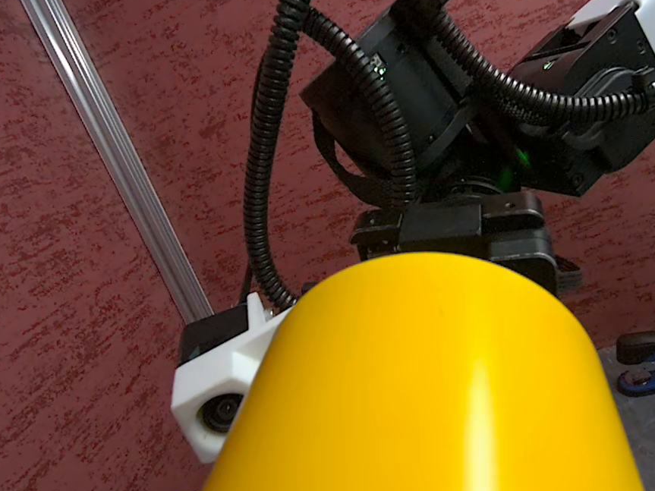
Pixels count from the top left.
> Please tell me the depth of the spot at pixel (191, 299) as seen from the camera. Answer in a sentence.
The spot at pixel (191, 299) sits about 82.9 centimetres away.
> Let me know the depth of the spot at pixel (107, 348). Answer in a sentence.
I'd say 67.4 centimetres.
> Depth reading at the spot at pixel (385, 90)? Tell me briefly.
19.9 centimetres from the camera.
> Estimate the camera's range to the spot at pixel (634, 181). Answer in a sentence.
The camera is 64.4 centimetres from the spot at pixel (634, 181).
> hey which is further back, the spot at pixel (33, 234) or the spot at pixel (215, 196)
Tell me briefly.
Probably the spot at pixel (215, 196).
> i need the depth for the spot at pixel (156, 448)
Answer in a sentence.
That's 69.9 centimetres.
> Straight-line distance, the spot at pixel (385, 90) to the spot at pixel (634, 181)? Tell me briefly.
About 59.3 centimetres.
